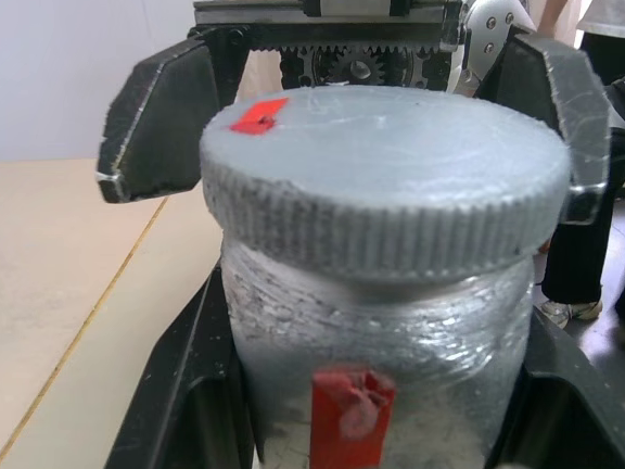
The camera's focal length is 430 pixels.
> The silver-grey jar near x=379, y=337 — depth?
It's 5.3 centimetres away.
> Which is farther away in this picture, the surface at x=486, y=29 or the surface at x=437, y=4?
Probably the surface at x=486, y=29.
> Range to the surface at x=259, y=98?
Depth: 6.7 centimetres.
> Find the distance between the surface at x=260, y=257 and the camera.
Approximately 5.5 centimetres.
> I want to know how far the surface at x=345, y=21 is from the camera.
Depth: 10.7 centimetres.
> distance camera the surface at x=531, y=276
Estimated at 5.9 centimetres.
